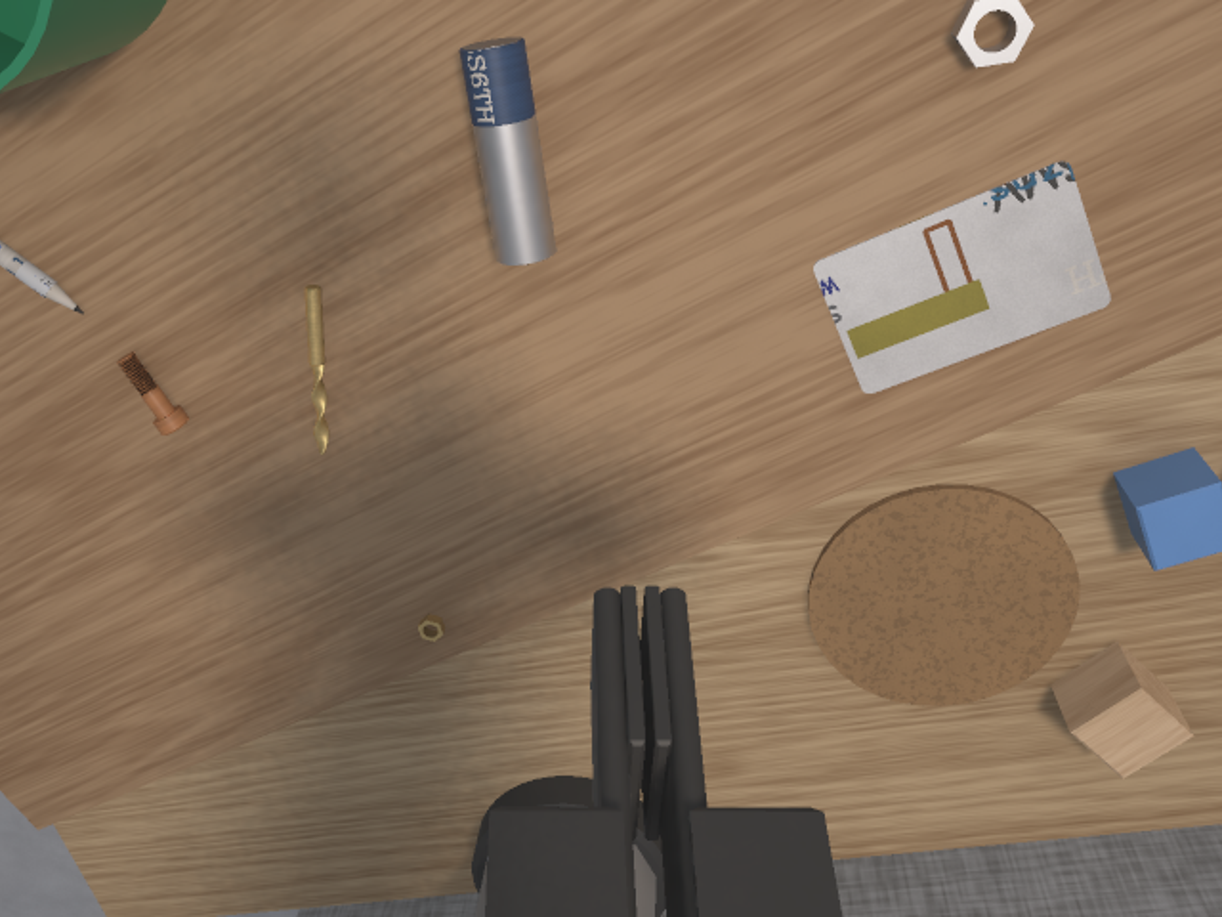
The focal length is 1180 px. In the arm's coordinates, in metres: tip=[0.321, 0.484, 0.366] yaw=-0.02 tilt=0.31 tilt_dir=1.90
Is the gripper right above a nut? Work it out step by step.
Nut: at (1005, 46)
Going straight down, the gripper lands at: (678, 136)
Error right in the image: about 0.097 m
Error up in the image: about 0.031 m
Image right, in the arm's axes = (cos(yaw), sin(yaw)) = (cos(-0.02), sin(-0.02)) = (1.000, -0.020)
Image up, in the arm's axes = (-sin(yaw), cos(yaw)) = (0.020, 1.000)
Move = error right * image right + error up * image up = 0.097 * (1.000, -0.020) + 0.031 * (0.020, 1.000) = (0.098, 0.029) m
Goal = tip + move = (0.321, 0.484) + (0.098, 0.029) = (0.419, 0.513) m
Distance to move = sqrt(0.098^2 + 0.029^2) = 0.102 m
Lined up (within 0.02 m)? 0.102 >= 0.02, so no
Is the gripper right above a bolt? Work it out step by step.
Bolt: at (153, 396)
Going straight down, the gripper lands at: (678, 136)
Error right in the image: about -0.193 m
Error up in the image: about -0.100 m
Image right, in the arm's axes = (cos(yaw), sin(yaw)) = (cos(-0.02), sin(-0.02)) = (1.000, -0.020)
Image up, in the arm's axes = (-sin(yaw), cos(yaw)) = (0.020, 1.000)
Move = error right * image right + error up * image up = -0.193 * (1.000, -0.020) + (-0.100) * (0.020, 1.000) = (-0.195, -0.096) m
Goal = tip + move = (0.321, 0.484) + (-0.195, -0.096) = (0.126, 0.388) m
Distance to move = sqrt((-0.195)^2 + (-0.096)^2) = 0.217 m
Lined up (within 0.02 m)? 0.217 >= 0.02, so no
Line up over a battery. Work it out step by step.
Battery: at (508, 149)
Going straight down, the gripper lands at: (678, 136)
Error right in the image: about -0.053 m
Error up in the image: about -0.001 m
Image right, in the arm's axes = (cos(yaw), sin(yaw)) = (cos(-0.02), sin(-0.02)) = (1.000, -0.020)
Image up, in the arm's axes = (-sin(yaw), cos(yaw)) = (0.020, 1.000)
Move = error right * image right + error up * image up = -0.053 * (1.000, -0.020) + (-0.001) * (0.020, 1.000) = (-0.053, 0.000) m
Goal = tip + move = (0.321, 0.484) + (-0.053, 0.000) = (0.268, 0.484) m
Distance to move = sqrt((-0.053)^2 + 0.000^2) = 0.053 m
Lined up to begin with (within 0.02 m)? 0.053 >= 0.02, so no
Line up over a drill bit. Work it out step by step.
Drill bit: at (317, 362)
Going straight down, the gripper lands at: (678, 136)
Error right in the image: about -0.128 m
Error up in the image: about -0.085 m
Image right, in the arm's axes = (cos(yaw), sin(yaw)) = (cos(-0.02), sin(-0.02)) = (1.000, -0.020)
Image up, in the arm's axes = (-sin(yaw), cos(yaw)) = (0.020, 1.000)
Move = error right * image right + error up * image up = -0.128 * (1.000, -0.020) + (-0.085) * (0.020, 1.000) = (-0.130, -0.082) m
Goal = tip + move = (0.321, 0.484) + (-0.130, -0.082) = (0.191, 0.402) m
Distance to move = sqrt((-0.130)^2 + (-0.082)^2) = 0.154 m
Lined up to begin with (within 0.02 m)? 0.154 >= 0.02, so no
